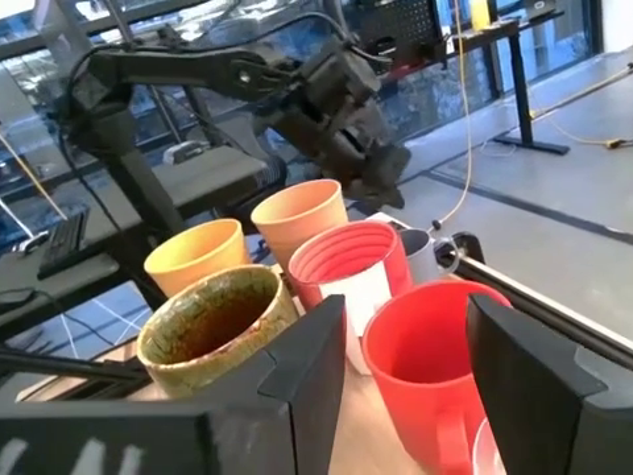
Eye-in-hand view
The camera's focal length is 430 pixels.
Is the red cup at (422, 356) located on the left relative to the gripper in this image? no
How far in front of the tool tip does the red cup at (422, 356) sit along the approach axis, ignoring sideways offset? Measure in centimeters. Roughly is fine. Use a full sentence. In the gripper's forward direction, the gap from the tips to the red cup at (422, 356) measures 14 centimetres.
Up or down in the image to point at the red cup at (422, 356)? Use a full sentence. To point straight at the red cup at (422, 356), the robot's hand shifts in its camera picture down.
